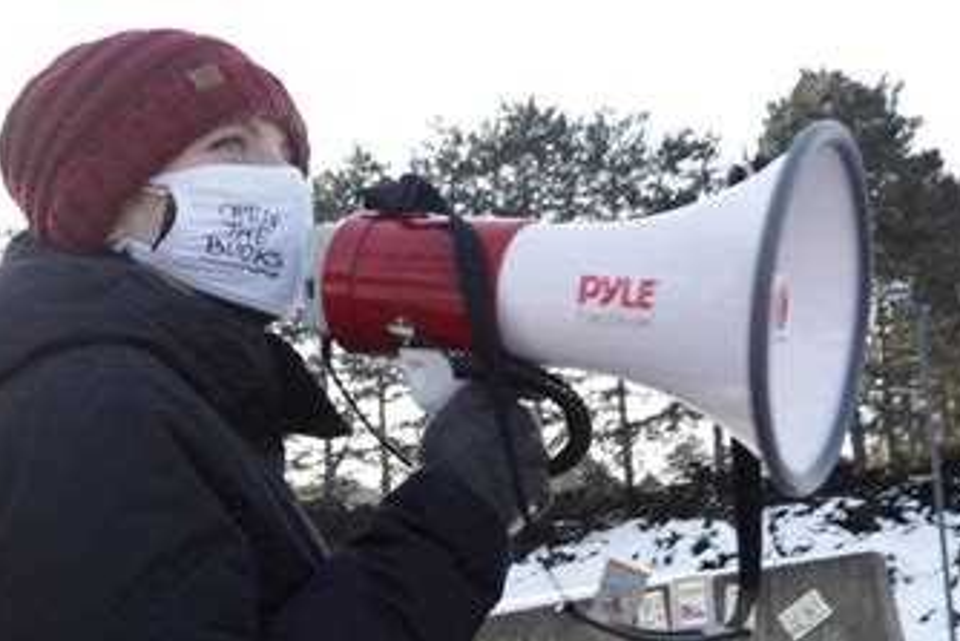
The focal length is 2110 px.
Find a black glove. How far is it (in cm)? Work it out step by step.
Position in the image: (487, 452)
Edge pixels: (441, 409), (547, 507)
Apparent span = √((547 − 441)² + (507 − 409)²) = 144 px
Real span ≈ 11.0 cm
Depth = focal length × real span ÷ apparent span = 2110 × 11.0 ÷ 144 = 161.2 cm
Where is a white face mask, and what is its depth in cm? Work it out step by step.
Position in the image: (237, 234)
Edge pixels: (150, 182), (303, 251)
Apparent span = √((303 − 150)² + (251 − 182)²) = 168 px
Real span ≈ 13.7 cm
Depth = focal length × real span ÷ apparent span = 2110 × 13.7 ÷ 168 = 172.1 cm
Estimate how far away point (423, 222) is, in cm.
172.0
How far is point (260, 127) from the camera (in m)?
1.768
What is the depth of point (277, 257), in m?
1.757
